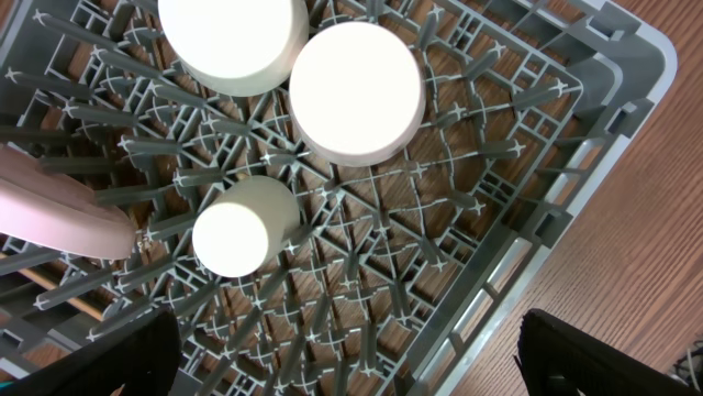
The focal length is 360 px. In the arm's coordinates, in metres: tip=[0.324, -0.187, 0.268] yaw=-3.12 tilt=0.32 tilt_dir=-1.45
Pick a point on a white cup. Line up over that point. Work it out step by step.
White cup: pixel (247, 223)
Where the gripper would land: (358, 203)
Offset right in the picture ≈ -0.079 m
Offset up in the picture ≈ -0.002 m
Picture right, in the arm's axes = (cos(yaw), sin(yaw)) = (cos(-3.12), sin(-3.12)) = (-1.000, -0.022)
Picture up, in the arm's axes = (-sin(yaw), cos(yaw)) = (0.022, -1.000)
Move = offset right × picture right + offset up × picture up = -0.079 × (-1.000, -0.022) + (-0.002) × (0.022, -1.000) = (0.079, 0.004) m
Goal = tip + move = (0.324, -0.187) + (0.079, 0.004) = (0.403, -0.183) m
Length of the move = √(0.079² + 0.004²) = 0.079 m
Lined up before the move (within 0.02 m)? 0.079 ≥ 0.02, so no
